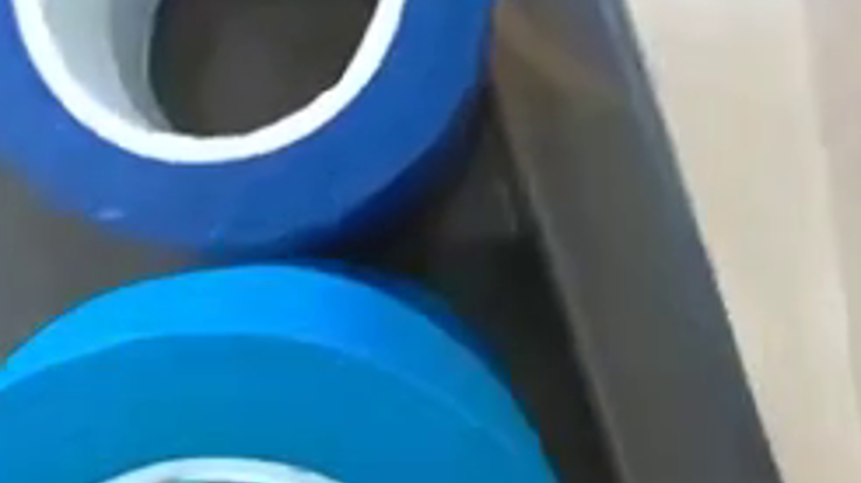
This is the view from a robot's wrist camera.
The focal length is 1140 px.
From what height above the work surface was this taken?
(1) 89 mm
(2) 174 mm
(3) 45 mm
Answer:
(2) 174 mm
